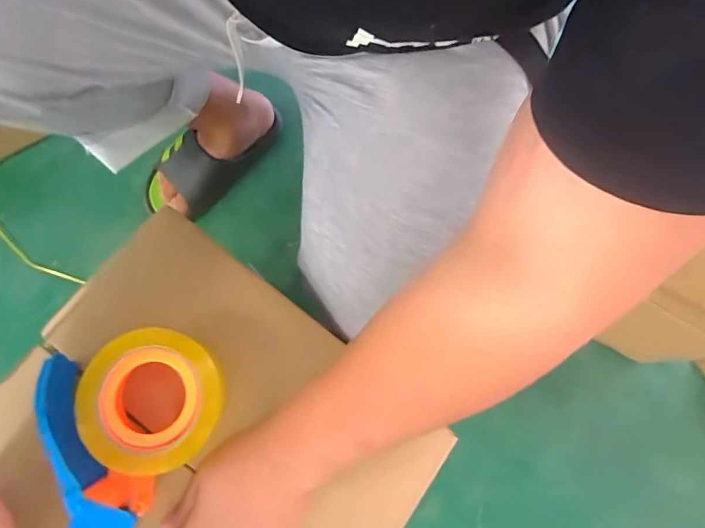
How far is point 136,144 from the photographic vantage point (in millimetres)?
573

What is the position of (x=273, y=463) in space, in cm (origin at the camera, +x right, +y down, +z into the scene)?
(-5.9, 14.7, 32.6)

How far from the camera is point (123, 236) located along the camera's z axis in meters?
0.765

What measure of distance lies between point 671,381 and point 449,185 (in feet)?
1.977

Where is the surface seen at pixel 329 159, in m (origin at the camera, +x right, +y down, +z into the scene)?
(-0.024, -0.102, 0.426)

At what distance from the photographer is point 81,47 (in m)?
0.361

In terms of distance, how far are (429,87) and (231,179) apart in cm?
44.2

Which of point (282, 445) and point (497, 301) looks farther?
point (282, 445)

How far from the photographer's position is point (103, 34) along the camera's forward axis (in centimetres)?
37.1

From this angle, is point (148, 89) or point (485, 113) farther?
point (148, 89)

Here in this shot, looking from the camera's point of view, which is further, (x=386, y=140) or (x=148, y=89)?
(x=148, y=89)

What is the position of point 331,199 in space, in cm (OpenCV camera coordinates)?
(-2.1, -6.2, 41.9)

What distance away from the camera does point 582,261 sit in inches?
8.58

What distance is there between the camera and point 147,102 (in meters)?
0.488

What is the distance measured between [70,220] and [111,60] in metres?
0.424

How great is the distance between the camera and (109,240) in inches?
29.52

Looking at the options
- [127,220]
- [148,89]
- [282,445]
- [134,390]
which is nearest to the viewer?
[282,445]

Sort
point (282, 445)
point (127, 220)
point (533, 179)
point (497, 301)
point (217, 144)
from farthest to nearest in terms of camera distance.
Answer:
point (127, 220)
point (217, 144)
point (282, 445)
point (497, 301)
point (533, 179)

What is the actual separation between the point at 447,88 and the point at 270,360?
28.9 centimetres

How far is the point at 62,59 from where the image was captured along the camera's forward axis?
35.3 centimetres

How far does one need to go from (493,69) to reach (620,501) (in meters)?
0.636

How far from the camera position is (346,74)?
0.416 m

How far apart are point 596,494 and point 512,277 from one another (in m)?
0.626
